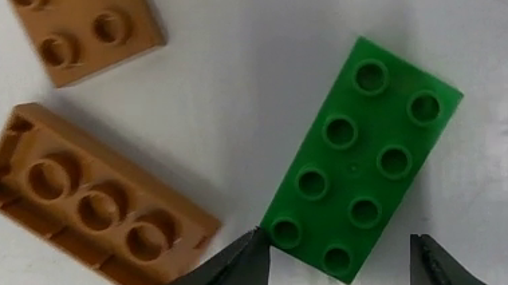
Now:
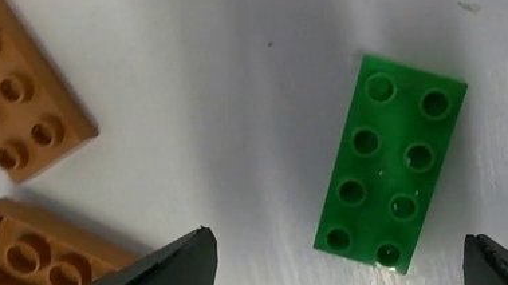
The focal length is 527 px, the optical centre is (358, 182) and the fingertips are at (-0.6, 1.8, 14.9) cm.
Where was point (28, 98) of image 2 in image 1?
out of view
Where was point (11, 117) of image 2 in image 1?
[69, 1]
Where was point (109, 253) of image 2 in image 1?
[154, 189]
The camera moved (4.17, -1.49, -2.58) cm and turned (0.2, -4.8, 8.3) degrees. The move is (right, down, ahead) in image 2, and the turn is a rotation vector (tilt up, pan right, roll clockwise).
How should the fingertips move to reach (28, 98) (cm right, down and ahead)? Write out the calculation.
Match in image 1: out of view, so can't triangulate
Depth: about 16.3 cm
Right of the camera = (x - centre x) * depth / focal length = (28 - 358) * 16.3 / 527 = -10.2 cm
Down from the camera = (y - centre y) * depth / focal length = (98 - 182) * 16.3 / 527 = -2.6 cm
Offset = (right, down, depth) - fingertips = (-10.2, -2.6, 16.3) - (-0.6, 1.8, 14.9) = (-9.6, -4.4, 1.4) cm
Between the fingers? no
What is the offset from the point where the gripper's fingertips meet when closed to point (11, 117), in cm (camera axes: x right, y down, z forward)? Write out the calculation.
Match in image 1: (69, 1)
Lens distortion: small
With the camera's turn undone = (69, 1) rotated by (-0.2, 4.8, -8.3) degrees = (103, 49)
Disparity in x = 103 - 11 = 92 px
Pixels from centre = 103 - 358 = -255 px
Depth = (focal length * move right - pixels from centre * move ahead) / disparity = (527 * 4.17 - (-255) * (-2.58)) / 92 = (2197.59 - 657.9) / 92 = 1539.69 / 92 = 16.7 cm
Right of the camera: about -11.2 cm
Down from the camera: about -2.1 cm
Offset = (right, down, depth) - fingertips = (-11.2, -2.1, 16.7) - (-0.6, 1.8, 14.9) = (-10.6, -3.9, 1.8) cm
Between the fingers? no
